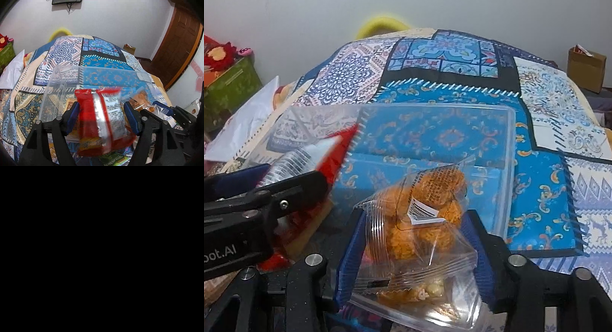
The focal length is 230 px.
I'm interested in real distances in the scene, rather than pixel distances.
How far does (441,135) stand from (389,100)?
0.370ft

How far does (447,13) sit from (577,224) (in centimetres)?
118.0

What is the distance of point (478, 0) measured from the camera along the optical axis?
0.912 m

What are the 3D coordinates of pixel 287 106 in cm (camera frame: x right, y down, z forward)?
(-23.8, -11.6, 40.8)

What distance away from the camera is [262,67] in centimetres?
132.3

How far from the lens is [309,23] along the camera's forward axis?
3.583 feet

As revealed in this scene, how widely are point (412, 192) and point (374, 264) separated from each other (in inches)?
1.85

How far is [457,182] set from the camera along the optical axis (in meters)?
0.141

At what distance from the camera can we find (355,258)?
0.282 ft

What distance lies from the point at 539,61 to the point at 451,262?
0.445 m

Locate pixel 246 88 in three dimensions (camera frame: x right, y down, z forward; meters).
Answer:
(-1.109, -0.519, 1.250)

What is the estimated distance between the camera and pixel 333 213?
22.7 centimetres

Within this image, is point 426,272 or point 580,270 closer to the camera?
point 580,270

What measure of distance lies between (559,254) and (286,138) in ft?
1.298

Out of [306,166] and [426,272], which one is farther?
[306,166]

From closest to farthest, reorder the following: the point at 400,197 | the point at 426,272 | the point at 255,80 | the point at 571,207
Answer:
1. the point at 426,272
2. the point at 400,197
3. the point at 571,207
4. the point at 255,80

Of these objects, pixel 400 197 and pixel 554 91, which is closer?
pixel 400 197

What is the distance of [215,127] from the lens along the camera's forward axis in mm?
1160

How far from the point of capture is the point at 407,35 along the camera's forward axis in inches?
18.47

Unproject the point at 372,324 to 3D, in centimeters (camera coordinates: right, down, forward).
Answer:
(-2.7, 12.0, 14.6)

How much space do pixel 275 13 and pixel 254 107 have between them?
0.799 meters

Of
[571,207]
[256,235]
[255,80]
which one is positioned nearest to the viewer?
[256,235]

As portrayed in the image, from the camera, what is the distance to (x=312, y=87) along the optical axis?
39.0 centimetres
